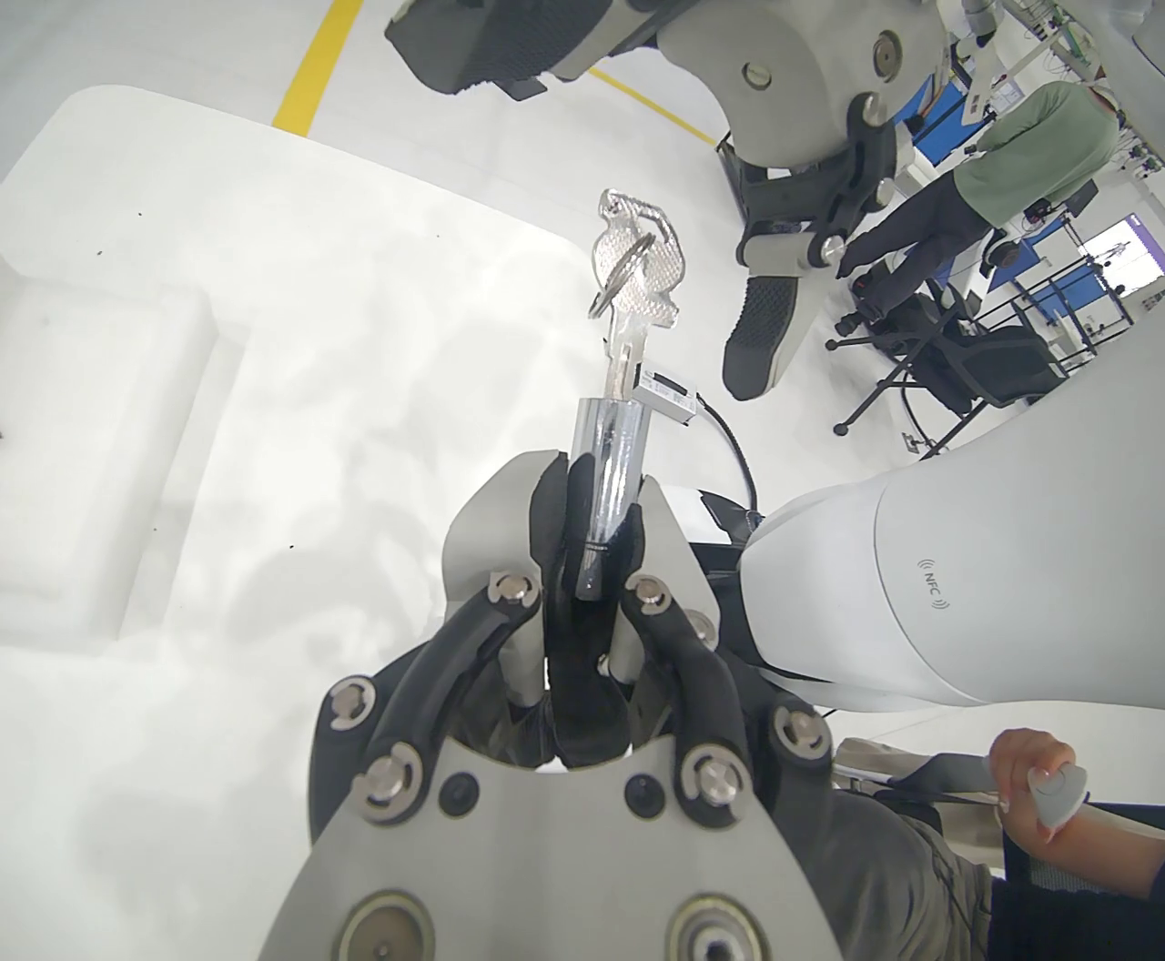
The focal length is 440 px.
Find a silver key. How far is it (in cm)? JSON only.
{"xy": [637, 258], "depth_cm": 10.4}
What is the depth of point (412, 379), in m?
0.42
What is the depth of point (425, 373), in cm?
42.9
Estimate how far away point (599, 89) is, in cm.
227.1
